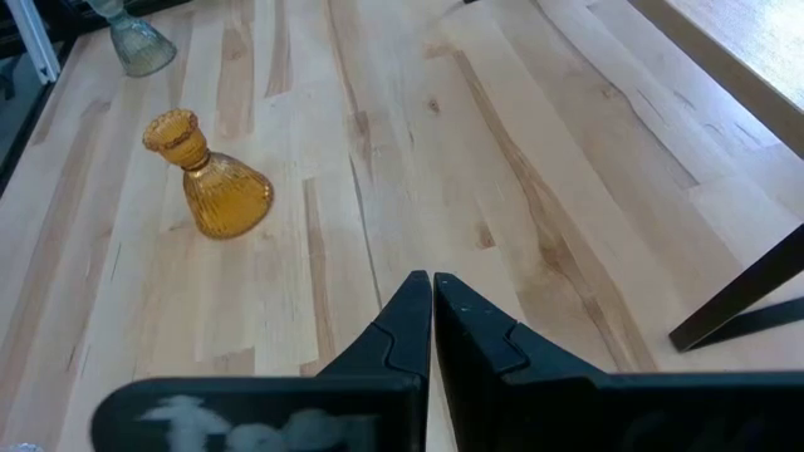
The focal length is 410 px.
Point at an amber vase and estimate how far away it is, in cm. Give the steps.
Pixel: (228, 190)
Opposite edges: (147, 129), (256, 224)
Size in the image = √((256 − 147)² + (224 − 129)²) = 145 px
True size ≈ 10.0 cm
Distance = focal length × true size ÷ size in the image = 410 × 10.0 ÷ 145 = 28.3 cm
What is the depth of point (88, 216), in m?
0.375
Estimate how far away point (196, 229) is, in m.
0.341
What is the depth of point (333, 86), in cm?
41.3
